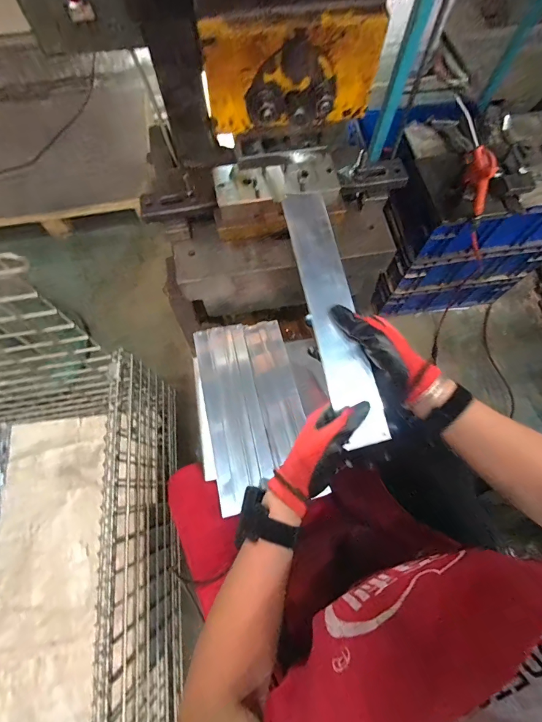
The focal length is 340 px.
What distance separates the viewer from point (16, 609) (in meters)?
0.833

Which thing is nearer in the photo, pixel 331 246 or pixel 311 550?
pixel 331 246

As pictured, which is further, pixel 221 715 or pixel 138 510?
pixel 138 510

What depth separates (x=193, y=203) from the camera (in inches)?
20.47

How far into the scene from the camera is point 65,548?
89.7cm

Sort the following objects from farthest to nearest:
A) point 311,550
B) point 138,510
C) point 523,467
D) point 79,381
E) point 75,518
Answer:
point 75,518
point 79,381
point 138,510
point 311,550
point 523,467

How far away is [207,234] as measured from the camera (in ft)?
1.819

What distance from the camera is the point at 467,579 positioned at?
0.826 feet

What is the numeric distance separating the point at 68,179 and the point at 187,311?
95.1 centimetres

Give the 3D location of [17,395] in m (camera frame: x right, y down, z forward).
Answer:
(-0.628, 0.084, 0.846)

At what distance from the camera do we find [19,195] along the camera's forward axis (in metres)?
1.246

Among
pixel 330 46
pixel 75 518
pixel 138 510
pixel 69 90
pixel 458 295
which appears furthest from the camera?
pixel 69 90

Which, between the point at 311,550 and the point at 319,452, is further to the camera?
the point at 311,550

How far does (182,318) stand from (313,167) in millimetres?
393

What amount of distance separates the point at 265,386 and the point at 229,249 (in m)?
0.253

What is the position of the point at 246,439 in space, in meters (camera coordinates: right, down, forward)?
(-0.042, 0.133, 0.577)

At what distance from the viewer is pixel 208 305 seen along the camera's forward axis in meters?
0.620

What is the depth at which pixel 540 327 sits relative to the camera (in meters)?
1.258

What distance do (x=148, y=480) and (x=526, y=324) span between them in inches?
54.70

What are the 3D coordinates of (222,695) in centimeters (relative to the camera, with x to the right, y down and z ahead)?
(-4.0, 27.7, 28.2)

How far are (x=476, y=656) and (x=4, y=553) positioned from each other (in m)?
1.100

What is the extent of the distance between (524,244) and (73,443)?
1.397 meters

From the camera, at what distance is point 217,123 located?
0.359m
